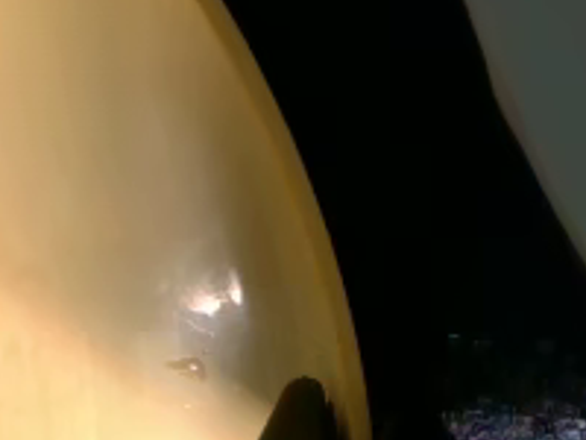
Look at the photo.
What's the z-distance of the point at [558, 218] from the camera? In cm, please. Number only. 9.5
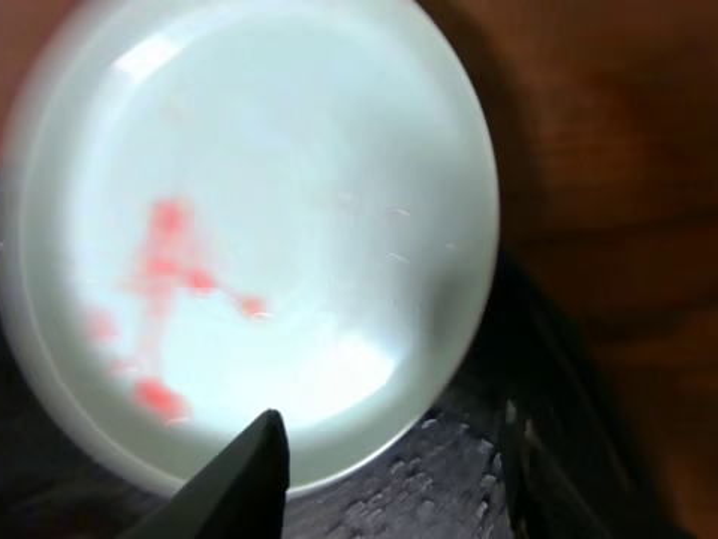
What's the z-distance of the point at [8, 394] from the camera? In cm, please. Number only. 19.5
